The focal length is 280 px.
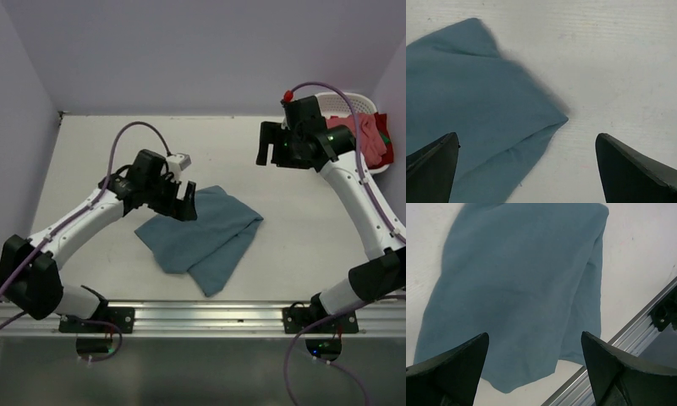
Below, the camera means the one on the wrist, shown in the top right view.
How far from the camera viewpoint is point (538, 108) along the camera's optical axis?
0.378 m

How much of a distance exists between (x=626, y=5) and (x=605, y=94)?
0.390ft

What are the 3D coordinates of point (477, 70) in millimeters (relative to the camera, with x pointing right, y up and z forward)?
(-86, 41, 373)

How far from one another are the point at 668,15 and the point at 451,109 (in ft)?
1.028

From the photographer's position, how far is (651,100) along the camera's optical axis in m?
0.378

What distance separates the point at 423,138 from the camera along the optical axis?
1.344ft

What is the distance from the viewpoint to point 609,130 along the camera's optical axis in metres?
0.394

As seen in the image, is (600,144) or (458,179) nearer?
(600,144)

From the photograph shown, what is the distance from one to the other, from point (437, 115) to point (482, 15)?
158 millimetres

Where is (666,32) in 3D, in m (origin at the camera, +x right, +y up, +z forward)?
(0.159, 0.087, 0.360)

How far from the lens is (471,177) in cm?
43.5

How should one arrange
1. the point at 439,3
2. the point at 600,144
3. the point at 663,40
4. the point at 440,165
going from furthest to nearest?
the point at 439,3
the point at 663,40
the point at 600,144
the point at 440,165

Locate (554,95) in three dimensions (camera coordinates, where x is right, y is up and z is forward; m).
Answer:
(0.018, 0.008, 0.396)

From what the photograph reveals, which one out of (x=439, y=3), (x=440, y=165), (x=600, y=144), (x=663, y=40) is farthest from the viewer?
(x=439, y=3)

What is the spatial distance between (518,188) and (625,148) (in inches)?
13.40

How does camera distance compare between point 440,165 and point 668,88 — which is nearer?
point 440,165

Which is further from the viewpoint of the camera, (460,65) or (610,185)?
(460,65)

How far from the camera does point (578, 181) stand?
415 millimetres

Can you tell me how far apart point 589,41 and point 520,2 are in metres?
0.107

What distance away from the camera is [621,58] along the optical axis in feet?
1.226

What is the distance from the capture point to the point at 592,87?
1.267 ft

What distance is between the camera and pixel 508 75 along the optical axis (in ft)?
1.217

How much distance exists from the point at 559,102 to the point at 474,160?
15.3cm
